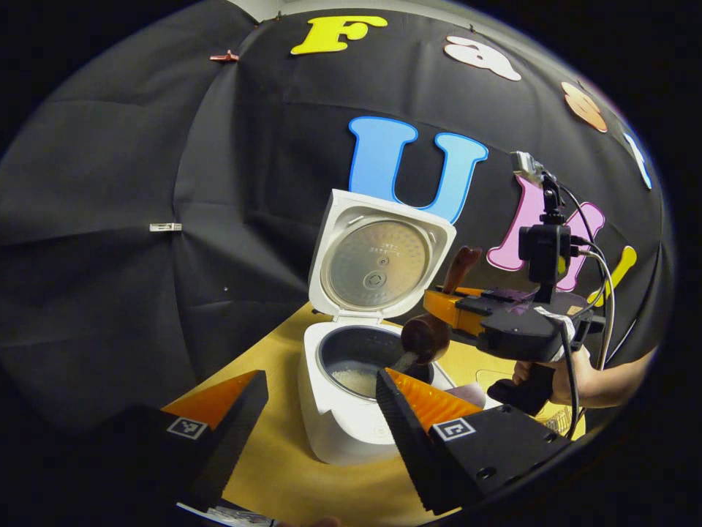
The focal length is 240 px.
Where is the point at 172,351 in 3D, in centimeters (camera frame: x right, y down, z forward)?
(-54.8, 31.4, 52.7)

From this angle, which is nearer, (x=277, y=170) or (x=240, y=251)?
(x=277, y=170)

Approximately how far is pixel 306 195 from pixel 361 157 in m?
0.185

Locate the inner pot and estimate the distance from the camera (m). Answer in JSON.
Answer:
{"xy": [362, 356], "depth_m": 0.448}

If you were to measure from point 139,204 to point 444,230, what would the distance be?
0.665 m

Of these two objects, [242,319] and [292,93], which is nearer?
[292,93]

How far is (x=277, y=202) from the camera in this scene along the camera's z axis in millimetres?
609

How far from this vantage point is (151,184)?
386mm

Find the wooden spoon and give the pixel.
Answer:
(428, 335)

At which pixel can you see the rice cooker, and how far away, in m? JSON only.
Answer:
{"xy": [347, 399], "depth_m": 0.244}

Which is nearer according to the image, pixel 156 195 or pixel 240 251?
pixel 156 195

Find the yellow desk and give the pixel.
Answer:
(273, 483)

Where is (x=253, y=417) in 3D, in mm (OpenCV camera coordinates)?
(-52, 100, 97)

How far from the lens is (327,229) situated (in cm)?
31.8

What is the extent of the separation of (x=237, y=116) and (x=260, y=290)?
643 millimetres

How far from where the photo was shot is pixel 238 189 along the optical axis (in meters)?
0.595

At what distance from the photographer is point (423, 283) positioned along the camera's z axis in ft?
1.445

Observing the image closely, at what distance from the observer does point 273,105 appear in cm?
47.7

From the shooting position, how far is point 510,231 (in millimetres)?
487

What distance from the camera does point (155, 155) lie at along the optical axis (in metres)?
0.362

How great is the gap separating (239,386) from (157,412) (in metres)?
0.056
